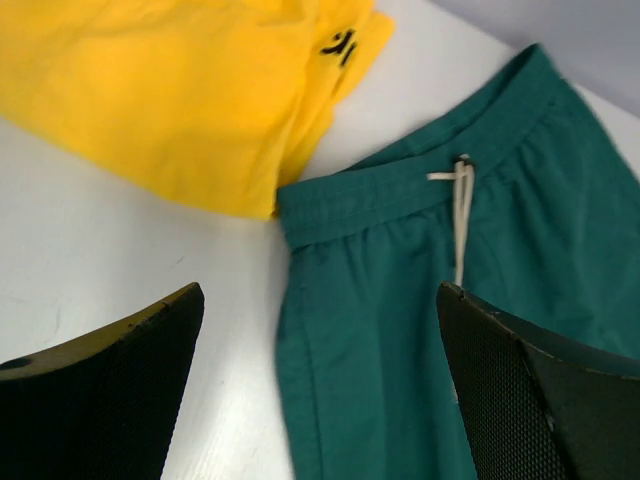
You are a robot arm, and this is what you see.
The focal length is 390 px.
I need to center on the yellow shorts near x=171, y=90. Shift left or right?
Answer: left
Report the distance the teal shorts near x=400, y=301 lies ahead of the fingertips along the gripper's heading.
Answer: approximately 86 millimetres
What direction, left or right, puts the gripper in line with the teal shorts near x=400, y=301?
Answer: right
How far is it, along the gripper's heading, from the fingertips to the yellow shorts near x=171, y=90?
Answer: approximately 177 millimetres
